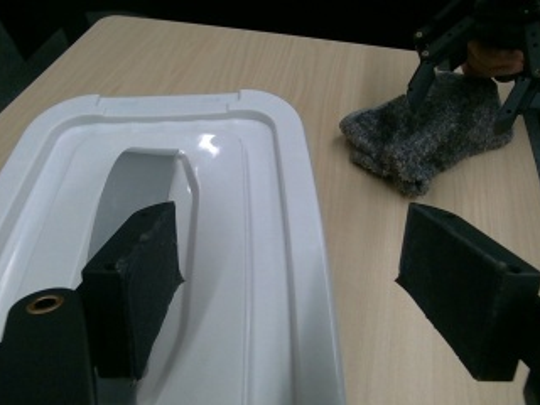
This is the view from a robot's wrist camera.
distance the surface at [323, 321] and the surface at [421, 331]
Roughly is fine. Reply in plain English.
Answer:
The estimated distance from the surface at [421, 331] to the surface at [323, 321] is 7in.
How far off is the surface at [372, 331] from the surface at [520, 176]? Roughly is fine. Reply in plain English.
Answer:
The surface at [372, 331] lies at a distance from the surface at [520, 176] of about 9in.
Relative to the surface at [323, 321], how far back does the surface at [520, 176] sit? Roughly is fine. Reply in plain English.
Answer:
With the surface at [323, 321] set to zero depth, the surface at [520, 176] sits at 9in.
What margin of depth does the surface at [421, 331] have over the surface at [199, 120]? Roughly is fine. Reply in plain English.
Answer:
The range offset of the surface at [421, 331] beyond the surface at [199, 120] is 2in.
